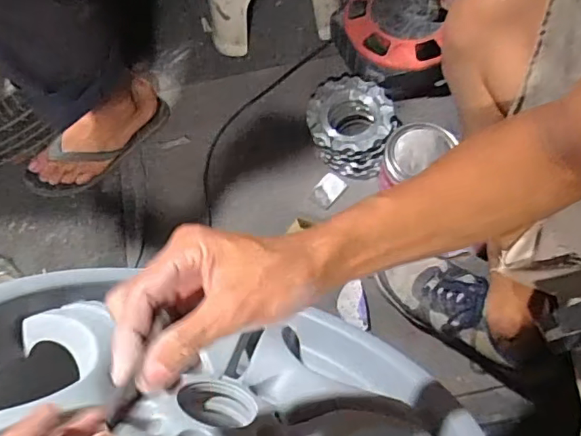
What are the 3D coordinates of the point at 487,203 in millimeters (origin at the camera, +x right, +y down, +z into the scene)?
(143, -11, 379)

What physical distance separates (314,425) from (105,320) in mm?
217

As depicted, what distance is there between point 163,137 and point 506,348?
602mm

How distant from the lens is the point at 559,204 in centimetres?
40.8

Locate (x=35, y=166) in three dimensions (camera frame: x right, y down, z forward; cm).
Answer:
(-41.7, -8.4, 85.3)

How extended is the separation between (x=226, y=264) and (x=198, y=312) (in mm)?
34

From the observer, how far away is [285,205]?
0.816m

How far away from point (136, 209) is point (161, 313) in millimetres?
579

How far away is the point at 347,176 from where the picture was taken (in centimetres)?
82.4

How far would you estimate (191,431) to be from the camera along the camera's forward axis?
1.324 ft

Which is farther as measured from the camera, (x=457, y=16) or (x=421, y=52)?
(x=421, y=52)

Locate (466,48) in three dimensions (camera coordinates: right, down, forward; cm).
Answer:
(16.3, -15.7, 48.1)

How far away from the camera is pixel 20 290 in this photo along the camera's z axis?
495 millimetres

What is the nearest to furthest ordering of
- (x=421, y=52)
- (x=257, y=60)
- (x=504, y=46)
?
(x=504, y=46) < (x=421, y=52) < (x=257, y=60)

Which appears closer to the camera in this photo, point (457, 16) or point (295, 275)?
point (295, 275)

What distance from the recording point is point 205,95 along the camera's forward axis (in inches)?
34.77

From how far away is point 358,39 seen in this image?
84.0cm

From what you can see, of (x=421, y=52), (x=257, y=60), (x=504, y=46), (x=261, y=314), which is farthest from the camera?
(x=257, y=60)

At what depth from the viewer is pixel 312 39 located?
0.924 metres

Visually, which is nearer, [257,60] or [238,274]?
[238,274]

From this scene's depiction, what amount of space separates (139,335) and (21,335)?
0.882ft

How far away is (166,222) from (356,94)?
1.222 feet

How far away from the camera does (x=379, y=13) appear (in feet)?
2.744
